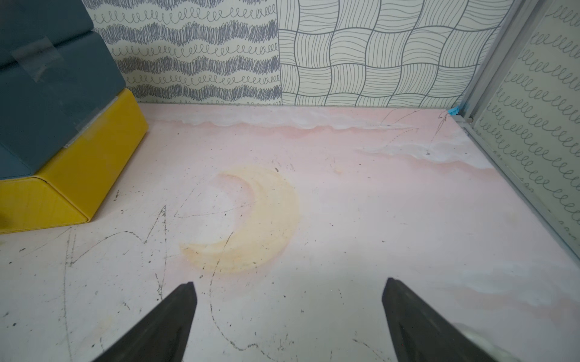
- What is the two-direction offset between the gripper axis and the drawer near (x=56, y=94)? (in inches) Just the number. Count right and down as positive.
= -9.9, -2.6
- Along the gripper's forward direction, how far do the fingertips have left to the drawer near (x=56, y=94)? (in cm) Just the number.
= 16.8
